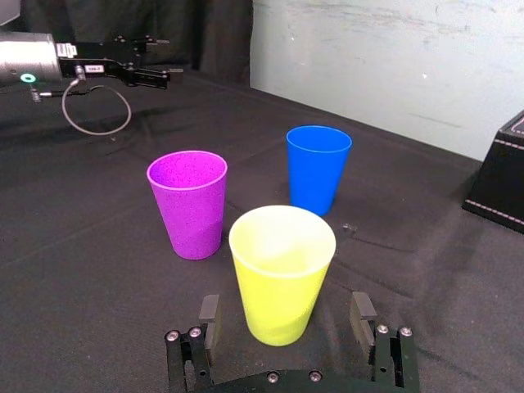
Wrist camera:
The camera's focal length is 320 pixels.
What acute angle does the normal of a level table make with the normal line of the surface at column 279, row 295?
Roughly 82°.
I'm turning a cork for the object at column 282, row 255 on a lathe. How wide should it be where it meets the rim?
Roughly 0.059 m.
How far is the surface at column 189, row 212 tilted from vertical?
Roughly 8°.
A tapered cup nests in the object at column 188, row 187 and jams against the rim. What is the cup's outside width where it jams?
Roughly 0.061 m.
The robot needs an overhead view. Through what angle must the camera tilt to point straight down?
Roughly 56°.
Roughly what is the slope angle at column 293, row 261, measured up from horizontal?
Roughly 79°.
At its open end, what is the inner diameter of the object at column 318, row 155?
Roughly 0.061 m.
